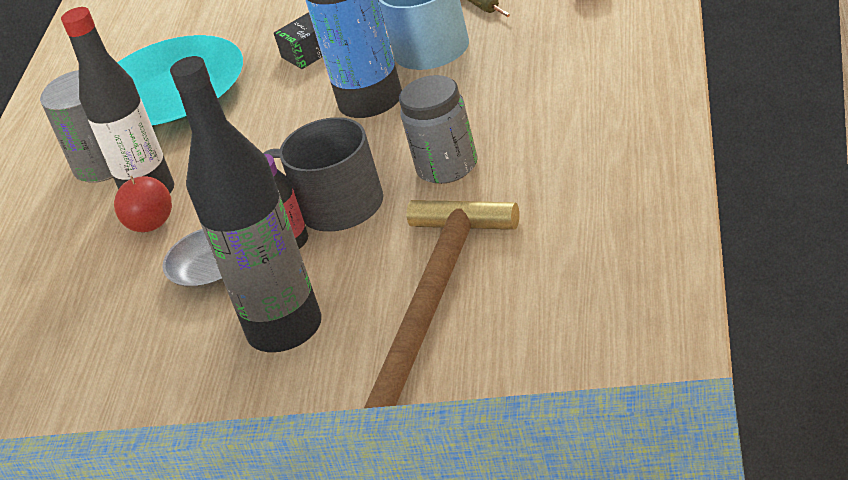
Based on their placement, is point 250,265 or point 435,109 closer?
point 250,265

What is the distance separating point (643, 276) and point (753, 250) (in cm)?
138.2

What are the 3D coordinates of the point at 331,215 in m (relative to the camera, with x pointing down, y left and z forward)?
(-0.025, 0.094, 1.554)

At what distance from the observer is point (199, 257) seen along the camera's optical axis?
157.6 cm

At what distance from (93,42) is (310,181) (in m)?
0.270

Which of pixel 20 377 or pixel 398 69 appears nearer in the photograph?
pixel 20 377

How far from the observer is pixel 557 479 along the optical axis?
0.872m

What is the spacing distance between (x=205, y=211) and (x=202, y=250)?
0.244m

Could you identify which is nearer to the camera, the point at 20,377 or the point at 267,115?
the point at 20,377

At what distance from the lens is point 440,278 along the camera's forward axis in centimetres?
144.0

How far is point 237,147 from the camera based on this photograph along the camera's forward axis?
132.4cm

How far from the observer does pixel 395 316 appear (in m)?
1.444

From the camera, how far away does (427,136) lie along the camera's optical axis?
1.545 m

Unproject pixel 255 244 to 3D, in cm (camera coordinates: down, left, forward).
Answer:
(0.4, 15.0, 136.1)

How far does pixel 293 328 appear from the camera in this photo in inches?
56.24

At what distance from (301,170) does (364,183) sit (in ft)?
0.224

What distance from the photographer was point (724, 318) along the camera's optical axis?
4.418 ft
